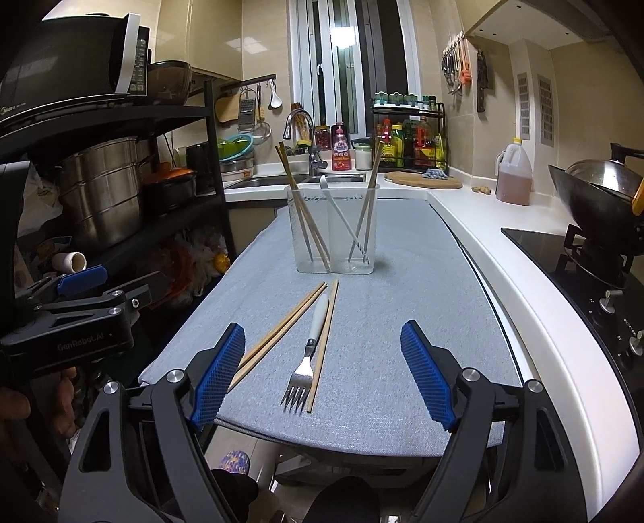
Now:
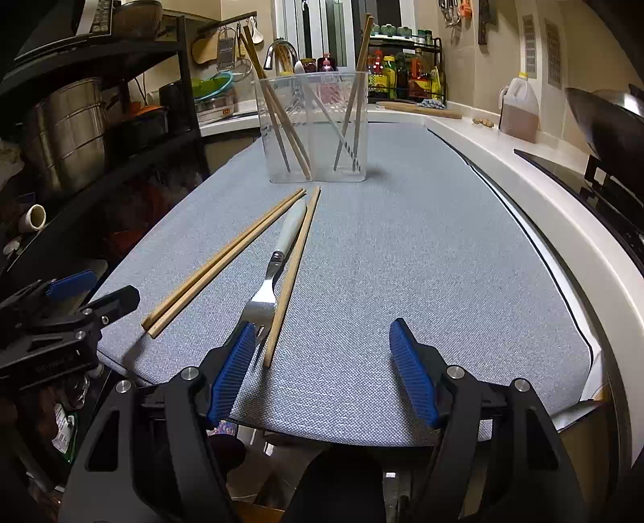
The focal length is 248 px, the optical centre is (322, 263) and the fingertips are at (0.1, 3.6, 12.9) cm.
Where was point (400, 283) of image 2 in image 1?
[391, 361]
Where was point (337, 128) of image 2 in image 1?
[352, 232]
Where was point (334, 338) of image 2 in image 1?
[348, 396]
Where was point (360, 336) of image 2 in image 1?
[364, 394]
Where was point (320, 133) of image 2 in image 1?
[337, 229]
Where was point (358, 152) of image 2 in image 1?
[367, 250]
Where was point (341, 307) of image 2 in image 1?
[353, 377]
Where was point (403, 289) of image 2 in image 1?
[393, 365]
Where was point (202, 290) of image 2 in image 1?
[259, 362]
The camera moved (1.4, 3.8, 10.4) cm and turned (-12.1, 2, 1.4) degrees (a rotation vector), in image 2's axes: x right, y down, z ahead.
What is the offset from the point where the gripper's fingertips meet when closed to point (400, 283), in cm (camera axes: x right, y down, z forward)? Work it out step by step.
Match in image 1: (391, 361)
Lens distortion: too large to triangulate
Depth ≈ 17.7 cm
Right of the camera ≈ 5.8 cm
Down from the camera ≈ 1.5 cm
Offset = (right, down, depth) - fingertips = (5.8, 1.5, 17.7) - (0.1, 3.6, 12.9) = (5.7, -2.1, 4.8) cm
Is that point where the fingertips would close? no
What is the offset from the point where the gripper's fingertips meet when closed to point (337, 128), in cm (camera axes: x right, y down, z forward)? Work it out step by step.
Match in image 1: (352, 232)
Lens distortion: too large to triangulate
Depth ≈ 28.6 cm
Right of the camera ≈ 2.0 cm
Down from the camera ≈ -17.4 cm
Offset = (right, down, depth) - fingertips = (2.0, -17.4, 28.6) - (0.1, 3.6, 12.9) = (1.9, -21.0, 15.7) cm
Is that point where the fingertips would close? no
